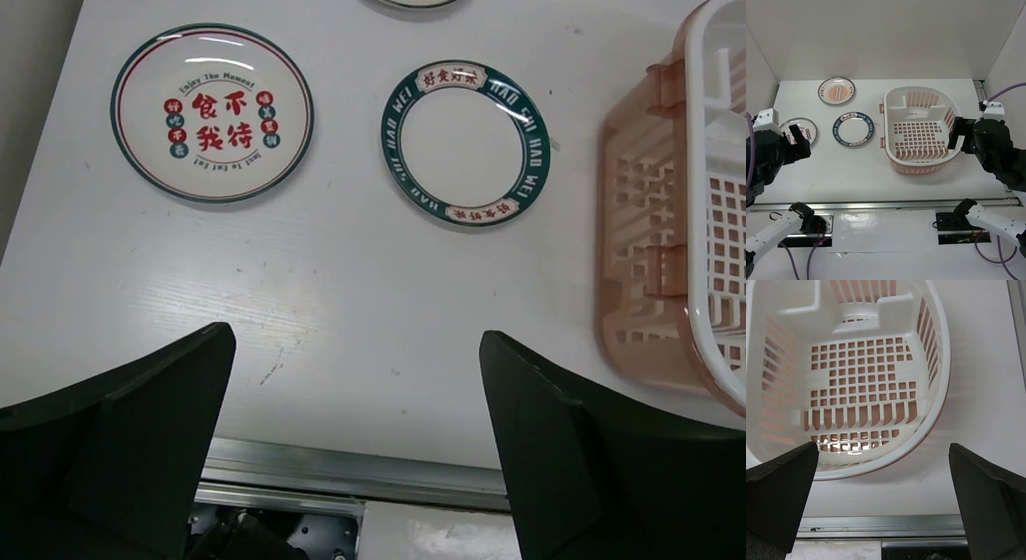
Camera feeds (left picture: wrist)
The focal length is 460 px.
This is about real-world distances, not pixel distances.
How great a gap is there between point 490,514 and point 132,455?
1.482 feet

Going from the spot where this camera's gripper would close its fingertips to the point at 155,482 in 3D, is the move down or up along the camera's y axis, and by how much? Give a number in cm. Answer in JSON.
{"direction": "down", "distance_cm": 2.6}

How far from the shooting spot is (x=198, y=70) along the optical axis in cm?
48.0

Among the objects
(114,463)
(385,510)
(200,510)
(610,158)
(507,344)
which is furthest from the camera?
(610,158)

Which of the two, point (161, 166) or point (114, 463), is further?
point (161, 166)

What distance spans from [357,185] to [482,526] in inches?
14.73

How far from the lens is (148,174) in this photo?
44.0cm

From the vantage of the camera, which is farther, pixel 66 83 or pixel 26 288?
pixel 66 83

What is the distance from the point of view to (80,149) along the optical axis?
451 mm

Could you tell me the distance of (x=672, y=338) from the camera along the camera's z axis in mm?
390

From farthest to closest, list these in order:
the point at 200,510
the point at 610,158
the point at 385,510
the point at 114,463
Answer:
1. the point at 610,158
2. the point at 385,510
3. the point at 200,510
4. the point at 114,463

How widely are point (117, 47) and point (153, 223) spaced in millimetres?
196

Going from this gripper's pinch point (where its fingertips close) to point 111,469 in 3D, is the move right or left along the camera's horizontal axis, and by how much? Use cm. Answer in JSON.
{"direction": "left", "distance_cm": 4.2}

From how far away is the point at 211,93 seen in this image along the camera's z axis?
0.479m

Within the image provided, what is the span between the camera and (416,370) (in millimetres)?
475

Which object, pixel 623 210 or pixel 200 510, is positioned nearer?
pixel 200 510

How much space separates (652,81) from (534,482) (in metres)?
0.454

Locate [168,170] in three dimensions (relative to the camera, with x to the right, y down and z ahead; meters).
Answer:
(-0.204, -0.113, 0.454)

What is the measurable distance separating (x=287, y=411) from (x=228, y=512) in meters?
0.102

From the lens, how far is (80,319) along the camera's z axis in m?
0.426

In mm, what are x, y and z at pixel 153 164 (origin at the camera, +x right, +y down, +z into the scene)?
(-217, -119, 450)

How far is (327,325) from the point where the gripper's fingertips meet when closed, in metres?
0.320

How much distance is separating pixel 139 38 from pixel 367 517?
543mm

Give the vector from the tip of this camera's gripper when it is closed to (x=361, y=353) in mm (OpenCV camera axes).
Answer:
(-5, 55, 318)

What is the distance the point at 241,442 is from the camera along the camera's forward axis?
17.15 inches

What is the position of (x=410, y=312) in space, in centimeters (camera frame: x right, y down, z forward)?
(3.9, 2.9, 48.4)

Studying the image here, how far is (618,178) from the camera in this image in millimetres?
510
